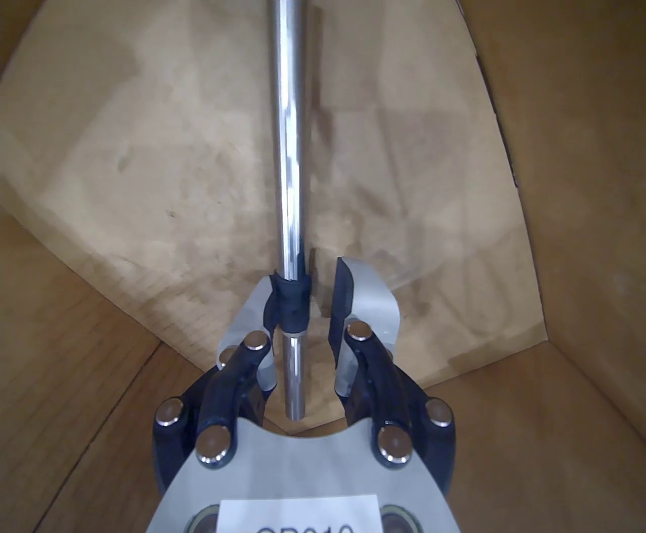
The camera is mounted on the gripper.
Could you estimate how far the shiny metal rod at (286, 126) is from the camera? 111 millimeters.
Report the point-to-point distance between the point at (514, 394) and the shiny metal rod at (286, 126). 258 millimeters.
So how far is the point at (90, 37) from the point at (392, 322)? 187 millimeters.
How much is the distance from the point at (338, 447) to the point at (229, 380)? 38 millimeters.
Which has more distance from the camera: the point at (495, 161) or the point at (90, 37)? The point at (495, 161).
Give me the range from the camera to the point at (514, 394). 190 millimeters.
